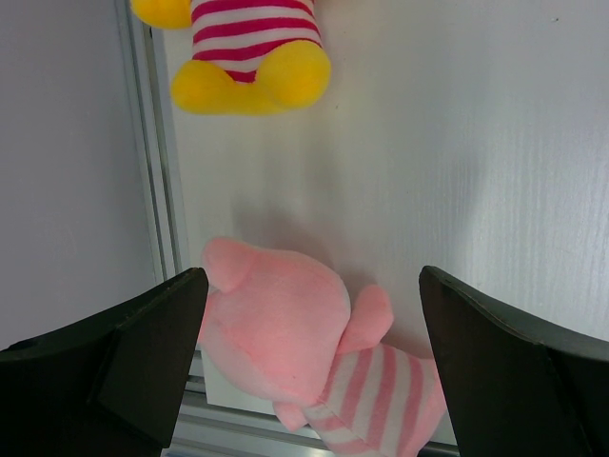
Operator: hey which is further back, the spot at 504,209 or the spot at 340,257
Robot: The spot at 340,257, I'd say.
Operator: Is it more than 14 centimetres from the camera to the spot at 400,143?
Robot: Yes
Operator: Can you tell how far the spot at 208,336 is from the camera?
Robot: I'd estimate 24.4 centimetres.
